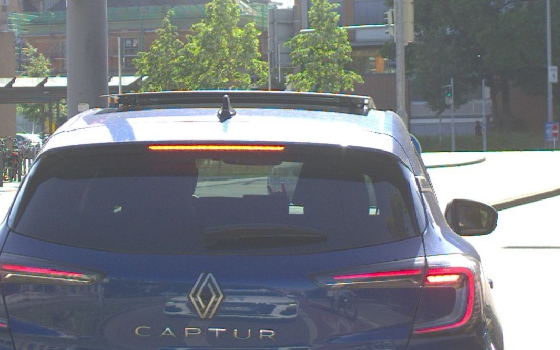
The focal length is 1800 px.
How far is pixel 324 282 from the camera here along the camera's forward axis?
4.95 m

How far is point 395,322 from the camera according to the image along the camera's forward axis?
4.98 meters

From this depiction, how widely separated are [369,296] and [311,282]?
0.53 ft

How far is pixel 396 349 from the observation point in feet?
16.4

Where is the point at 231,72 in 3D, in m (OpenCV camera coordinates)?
(-1.68, -3.51, 62.53)

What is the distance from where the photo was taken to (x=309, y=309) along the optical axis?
16.2 ft

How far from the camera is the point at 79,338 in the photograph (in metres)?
4.98

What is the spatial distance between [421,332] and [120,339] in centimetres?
84

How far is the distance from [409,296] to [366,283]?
12 cm

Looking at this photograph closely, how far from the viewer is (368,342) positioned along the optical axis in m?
4.97

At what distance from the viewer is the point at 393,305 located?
5030 mm

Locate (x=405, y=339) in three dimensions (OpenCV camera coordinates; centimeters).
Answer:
(34, 44, 492)

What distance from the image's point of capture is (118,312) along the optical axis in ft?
16.3

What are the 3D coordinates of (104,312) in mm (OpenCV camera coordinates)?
(-482, 375, 4956)

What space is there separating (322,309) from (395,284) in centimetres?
24

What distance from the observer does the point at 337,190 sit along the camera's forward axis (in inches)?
206

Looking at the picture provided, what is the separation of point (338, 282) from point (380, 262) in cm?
16
